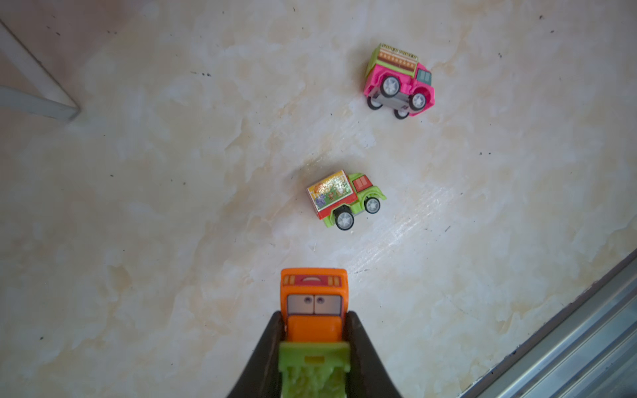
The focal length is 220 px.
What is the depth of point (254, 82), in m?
0.170
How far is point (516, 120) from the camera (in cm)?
19.2
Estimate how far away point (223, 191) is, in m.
0.176
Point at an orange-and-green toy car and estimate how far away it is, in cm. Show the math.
Position in the image: (341, 195)
Edges: (317, 215), (371, 182)
Size in pixels = sqrt((371 - 317)^2 + (215 - 182)^2) = 63 px
Real size: about 4.4 cm
Distance = focal length * real size / size in pixels = 220 * 4.4 / 63 = 15.4 cm
